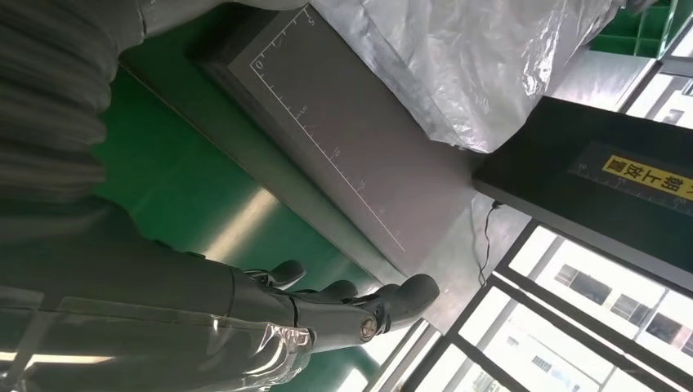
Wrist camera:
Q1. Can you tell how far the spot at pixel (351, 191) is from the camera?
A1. 31.6 cm

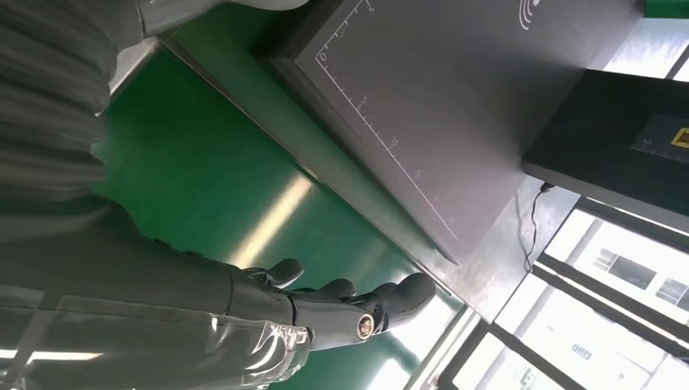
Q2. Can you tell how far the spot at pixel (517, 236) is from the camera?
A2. 62.5 cm

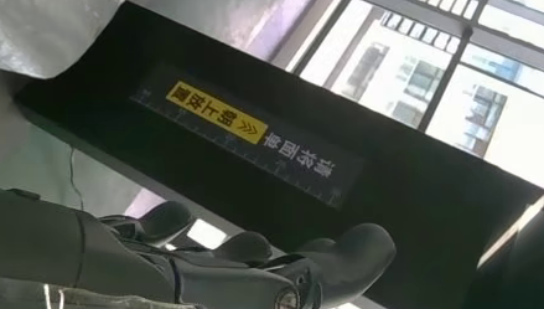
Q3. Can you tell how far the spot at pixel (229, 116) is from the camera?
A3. 45.3 cm

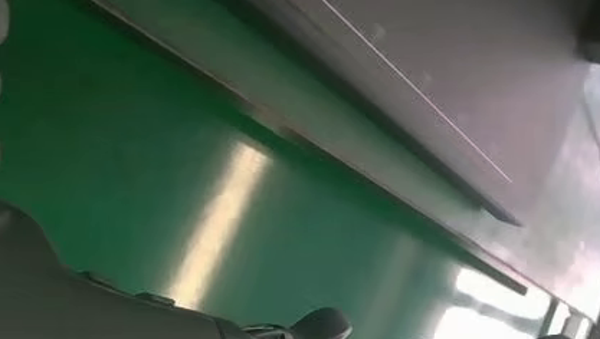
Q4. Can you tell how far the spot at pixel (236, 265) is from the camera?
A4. 33.7 cm

